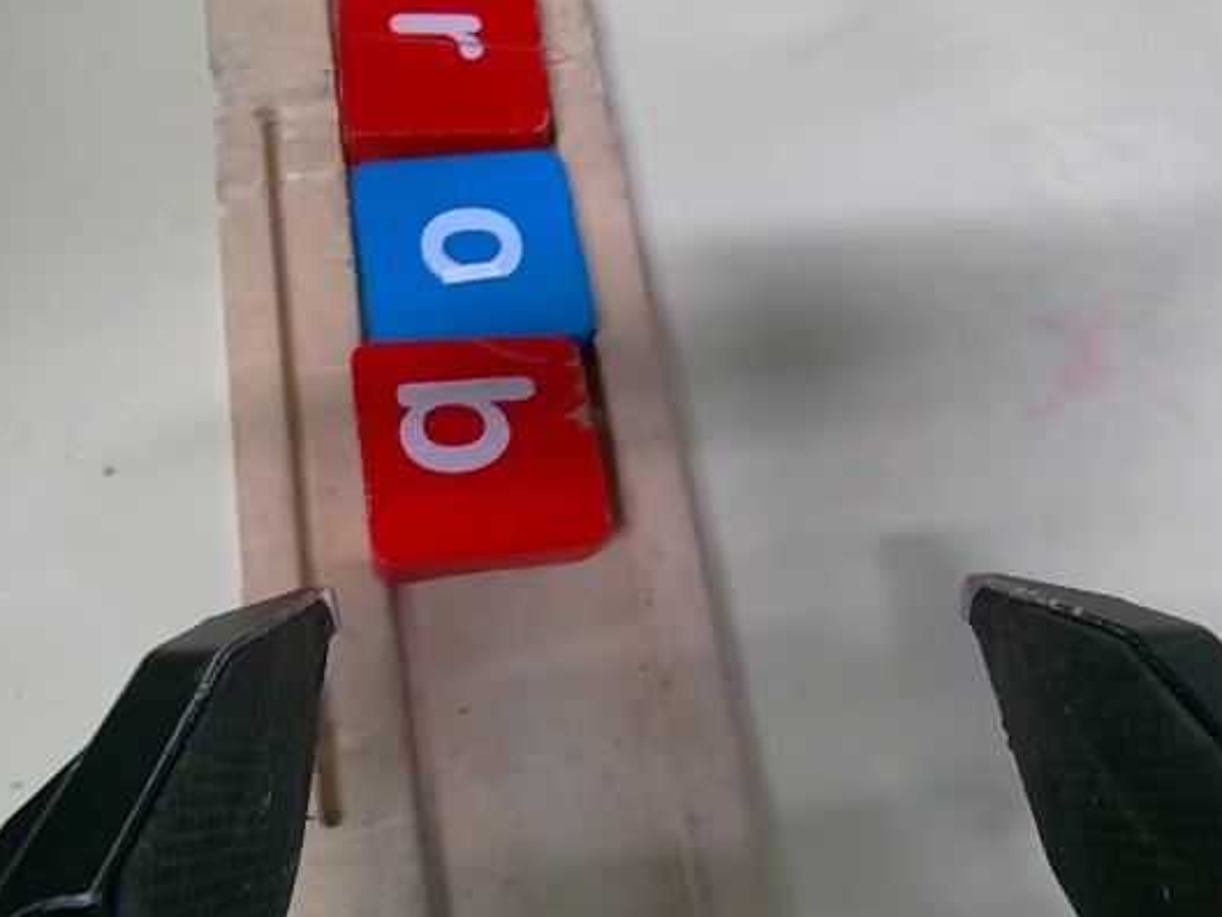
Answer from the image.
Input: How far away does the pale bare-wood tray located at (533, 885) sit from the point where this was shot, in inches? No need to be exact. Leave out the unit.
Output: 5
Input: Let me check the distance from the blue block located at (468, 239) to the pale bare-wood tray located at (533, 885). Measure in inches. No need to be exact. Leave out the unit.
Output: 4
